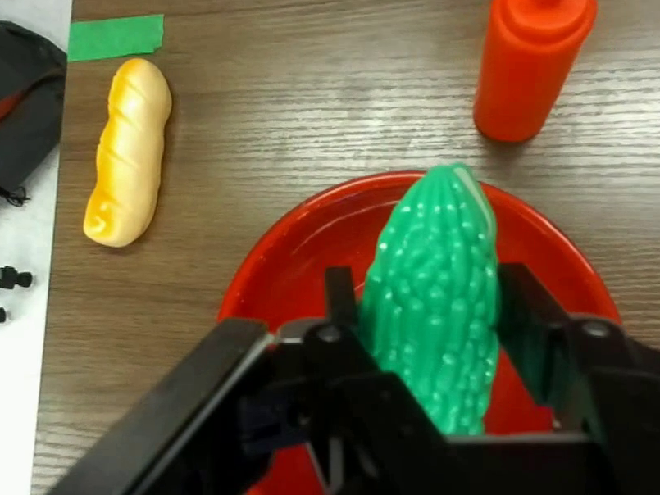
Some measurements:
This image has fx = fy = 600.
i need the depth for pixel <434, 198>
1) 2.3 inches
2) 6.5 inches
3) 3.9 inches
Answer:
2
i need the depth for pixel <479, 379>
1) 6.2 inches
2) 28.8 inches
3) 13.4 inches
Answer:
1
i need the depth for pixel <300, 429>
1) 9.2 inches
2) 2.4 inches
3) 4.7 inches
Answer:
3
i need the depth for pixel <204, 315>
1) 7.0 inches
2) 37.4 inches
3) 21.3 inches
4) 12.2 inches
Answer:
4
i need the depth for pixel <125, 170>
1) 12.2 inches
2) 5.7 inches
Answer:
1
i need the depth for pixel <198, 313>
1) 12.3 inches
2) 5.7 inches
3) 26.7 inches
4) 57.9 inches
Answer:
1
